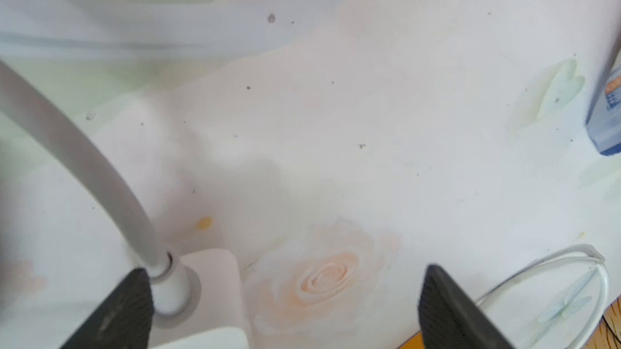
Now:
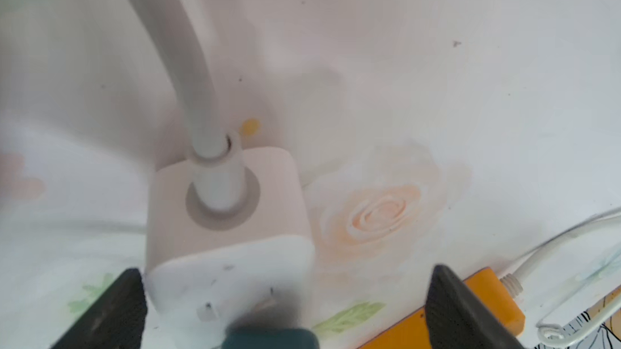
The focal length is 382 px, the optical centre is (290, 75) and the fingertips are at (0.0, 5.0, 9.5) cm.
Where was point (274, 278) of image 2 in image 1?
out of view
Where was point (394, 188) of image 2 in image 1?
[333, 257]
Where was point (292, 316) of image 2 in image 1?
out of view
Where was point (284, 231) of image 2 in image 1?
[221, 324]
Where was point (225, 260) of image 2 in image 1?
out of view
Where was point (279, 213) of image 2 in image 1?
[217, 307]
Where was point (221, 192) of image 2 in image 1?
[167, 299]
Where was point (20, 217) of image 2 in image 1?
[29, 306]
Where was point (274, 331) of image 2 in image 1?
out of view
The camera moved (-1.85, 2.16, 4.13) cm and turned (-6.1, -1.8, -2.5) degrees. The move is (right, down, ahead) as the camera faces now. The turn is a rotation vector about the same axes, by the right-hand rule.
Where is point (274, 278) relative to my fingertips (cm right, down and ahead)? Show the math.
Same point in image 1: out of view, so can't triangulate
Estimated depth ≈ 9.0 cm
Right of the camera ≈ -0.4 cm
Down from the camera ≈ 4.5 cm
Offset = (right, down, depth) − fingertips = (-0.4, 4.5, 9.0) − (0.0, 5.0, 9.5) = (-0.4, -0.5, -0.5) cm
Between the fingers? yes
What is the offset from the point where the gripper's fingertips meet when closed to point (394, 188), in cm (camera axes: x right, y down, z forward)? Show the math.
Same point in image 1: (333, 257)
Lens distortion: small
With the camera's turn undone = (333, 257) rotated by (6.1, 1.8, 2.5) degrees = (336, 212)
Parallax in x = 336 − 394 = -58 px
Pixels from centre = 336 − 290 = 46 px
Depth = (focal length × move right − pixels from centre × move ahead) ÷ parallax = (382 × (-1.85) − 46 × 4.13) ÷ (-58) = (-706.7 − 189.98) ÷ (-58) = -896.68 ÷ (-58) = 15.5 cm
Right of the camera ≈ 4.2 cm
Down from the camera ≈ 4.3 cm
Offset = (right, down, depth) − fingertips = (4.2, 4.3, 15.5) − (0.0, 5.0, 9.5) = (4.2, -0.7, 6.0) cm
Between the fingers? no
